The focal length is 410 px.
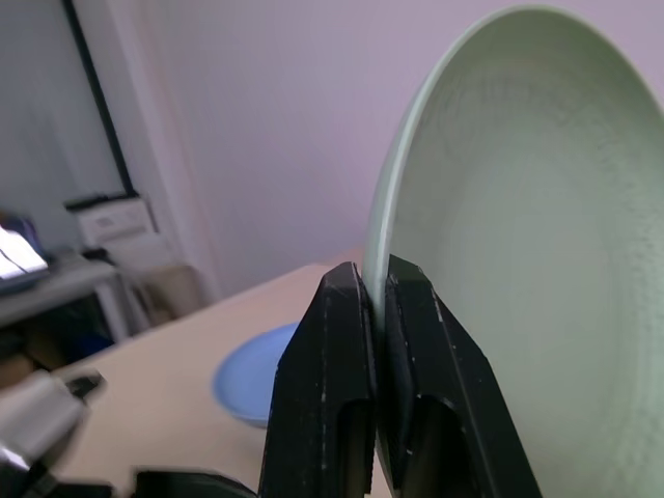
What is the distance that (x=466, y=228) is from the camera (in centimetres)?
13.0

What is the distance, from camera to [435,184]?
0.121m

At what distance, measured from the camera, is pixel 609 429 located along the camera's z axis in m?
0.151

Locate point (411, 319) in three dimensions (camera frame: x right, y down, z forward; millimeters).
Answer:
(14, 12, 68)

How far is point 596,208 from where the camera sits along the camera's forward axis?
0.167 metres

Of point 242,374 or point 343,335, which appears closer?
point 343,335

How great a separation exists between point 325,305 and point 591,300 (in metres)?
0.142

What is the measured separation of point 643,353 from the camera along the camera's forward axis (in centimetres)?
16.5

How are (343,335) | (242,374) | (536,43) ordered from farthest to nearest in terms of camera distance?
1. (242,374)
2. (536,43)
3. (343,335)

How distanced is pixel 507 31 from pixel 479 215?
5.5 cm

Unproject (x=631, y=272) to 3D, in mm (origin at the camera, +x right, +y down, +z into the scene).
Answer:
(129, 11, 172)

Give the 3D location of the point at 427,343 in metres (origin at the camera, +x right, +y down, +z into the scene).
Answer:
(0.016, 0.015, 0.065)

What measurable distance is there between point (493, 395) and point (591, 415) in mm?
124

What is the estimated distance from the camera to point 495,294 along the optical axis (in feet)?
0.442

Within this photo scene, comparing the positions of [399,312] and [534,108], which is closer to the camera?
[399,312]

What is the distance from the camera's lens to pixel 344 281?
0.077 metres

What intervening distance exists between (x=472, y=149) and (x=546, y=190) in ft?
0.144

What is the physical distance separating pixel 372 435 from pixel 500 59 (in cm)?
11.8

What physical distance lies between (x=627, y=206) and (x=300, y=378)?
0.175m

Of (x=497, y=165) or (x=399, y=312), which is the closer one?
(x=399, y=312)

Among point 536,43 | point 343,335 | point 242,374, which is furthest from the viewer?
point 242,374

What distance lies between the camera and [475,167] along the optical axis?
13.2 centimetres

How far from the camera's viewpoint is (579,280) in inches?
6.39
